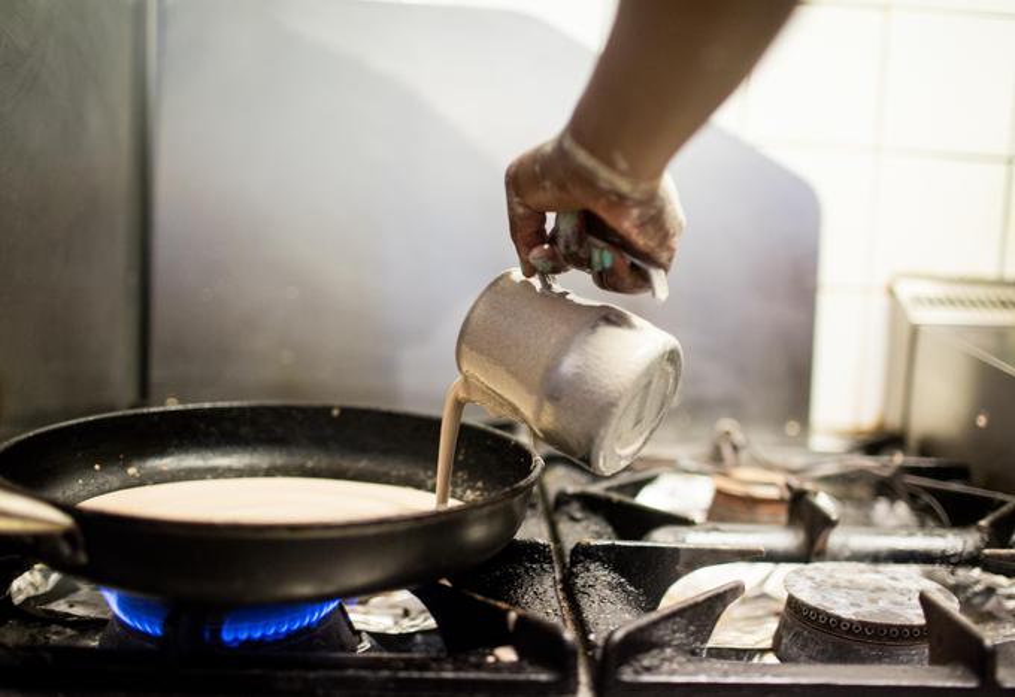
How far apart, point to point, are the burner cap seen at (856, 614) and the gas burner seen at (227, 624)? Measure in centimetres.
About 32.4 centimeters
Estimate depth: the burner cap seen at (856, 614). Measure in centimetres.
About 72.0 centimeters
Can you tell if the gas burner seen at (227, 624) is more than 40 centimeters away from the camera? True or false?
True
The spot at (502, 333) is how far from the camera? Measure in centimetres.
About 70.5 centimeters
